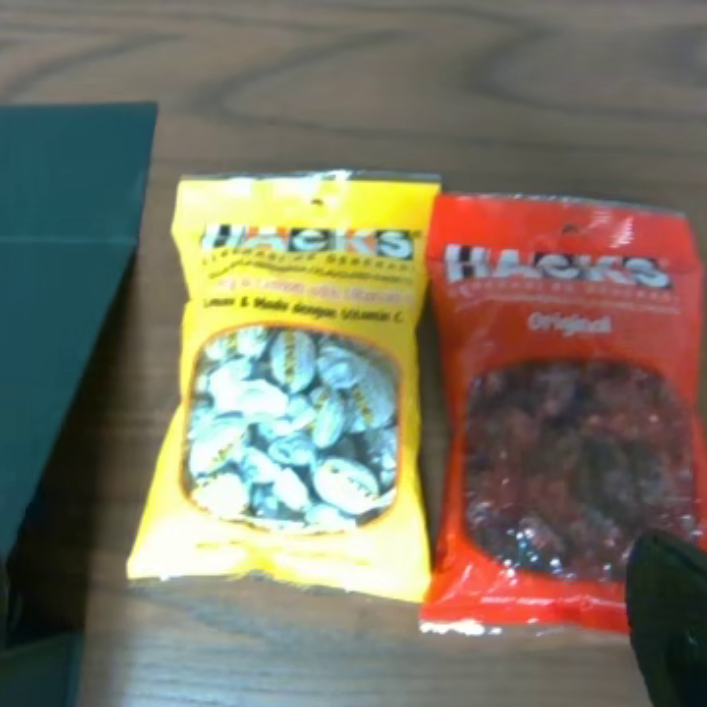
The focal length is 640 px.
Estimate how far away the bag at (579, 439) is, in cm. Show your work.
Actual span ≈ 16.4 cm
Endpoints: (576, 624), (585, 200)
Apparent span = sqrt((585 - 576)^2 + (624 - 200)^2) = 424 px
Depth = focal length * actual span / apparent span = 640 * 16.4 / 424 = 24.8 cm
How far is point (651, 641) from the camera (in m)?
0.09
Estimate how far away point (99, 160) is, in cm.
31.1
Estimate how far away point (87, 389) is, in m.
0.28
